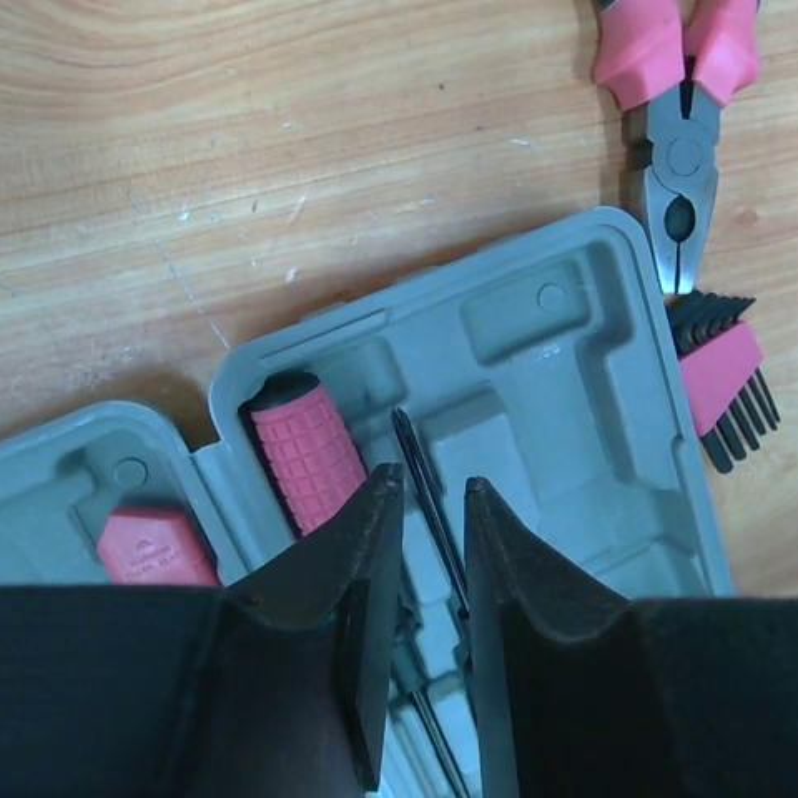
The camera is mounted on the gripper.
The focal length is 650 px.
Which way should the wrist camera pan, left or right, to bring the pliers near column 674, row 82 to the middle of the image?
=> right
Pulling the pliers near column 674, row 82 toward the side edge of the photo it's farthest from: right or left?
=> left
